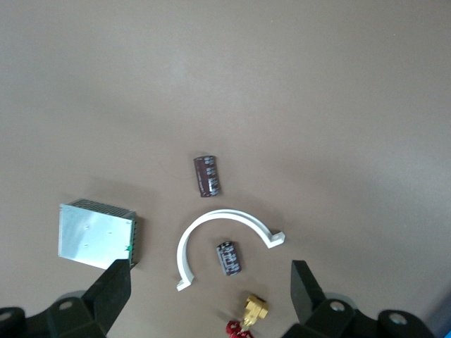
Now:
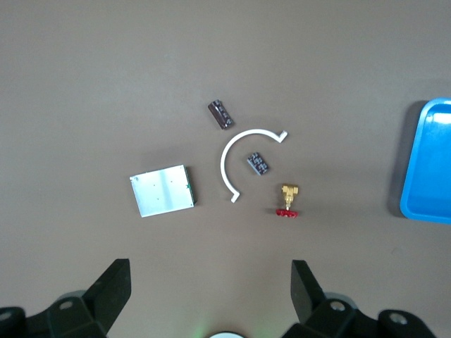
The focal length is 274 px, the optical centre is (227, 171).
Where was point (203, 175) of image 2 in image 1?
[157, 237]
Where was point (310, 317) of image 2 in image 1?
on the gripper
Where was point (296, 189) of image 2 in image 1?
[265, 312]
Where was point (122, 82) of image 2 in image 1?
[99, 76]
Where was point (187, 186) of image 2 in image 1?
[128, 247]
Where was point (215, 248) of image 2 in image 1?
[139, 325]
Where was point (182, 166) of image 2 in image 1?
[130, 221]
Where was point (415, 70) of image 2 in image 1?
out of view
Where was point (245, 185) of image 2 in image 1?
[204, 272]
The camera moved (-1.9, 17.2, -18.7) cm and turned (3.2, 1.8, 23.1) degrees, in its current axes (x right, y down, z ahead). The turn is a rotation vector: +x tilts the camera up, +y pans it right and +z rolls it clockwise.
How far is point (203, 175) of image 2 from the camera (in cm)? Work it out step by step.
In image 1: (157, 237)
Lens distortion: small
With the camera's turn undone = (157, 237) rotated by (-3.2, -1.8, -23.1) degrees = (182, 278)
Shift in y = 278 - 175 = 103 px
Pixels from centre = 278 - 171 = 107 px
Depth = (focal length · move down - pixels from centre · move ahead) / shift = (274 · 17.2 - 107 · (-18.7)) / 103 = (4712.8 - (-2000.9)) / 103 = 6713.7 / 103 = 65.2 cm
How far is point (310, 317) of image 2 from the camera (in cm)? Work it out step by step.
In image 1: it moves with the camera, so can't triangulate
Depth by eye ≈ 10.2 cm
